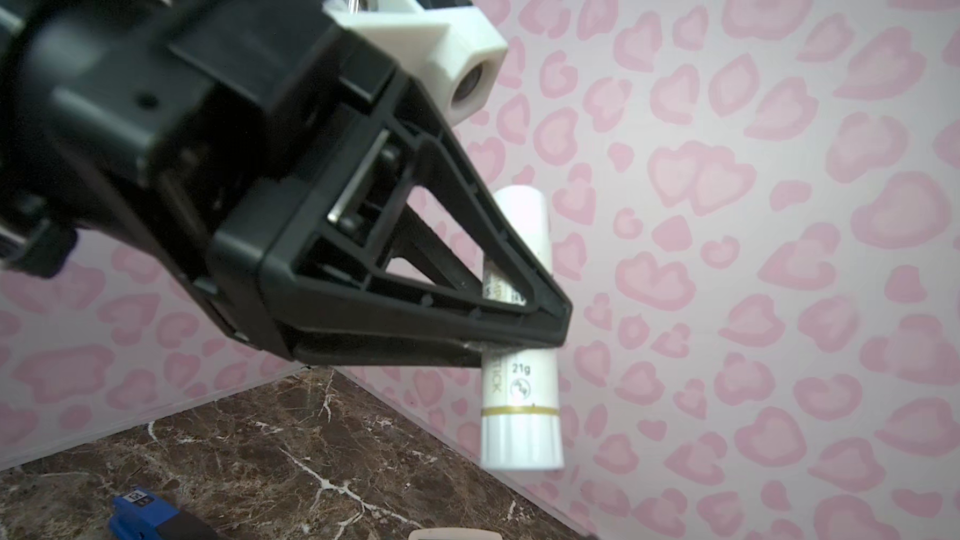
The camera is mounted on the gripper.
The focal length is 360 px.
(1) Would the blue stapler mostly fit inside a crop of the image's left half?
Solution: Yes.
(2) After a vertical cut through the gripper's center, which piece, right or left, should I keep to get rid of the blue stapler?
Solution: Right.
